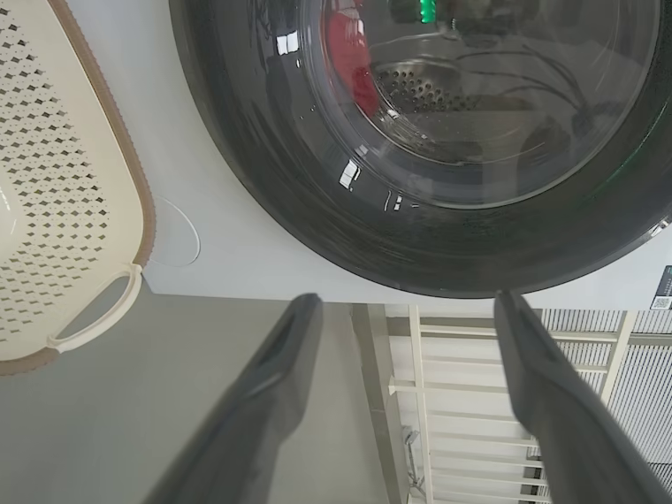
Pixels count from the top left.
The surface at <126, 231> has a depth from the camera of 46.6 centimeters.
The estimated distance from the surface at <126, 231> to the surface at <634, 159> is 48.7 centimeters.
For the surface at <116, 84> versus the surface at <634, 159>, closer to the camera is the surface at <634, 159>.
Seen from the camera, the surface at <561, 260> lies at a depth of 39.0 centimeters.
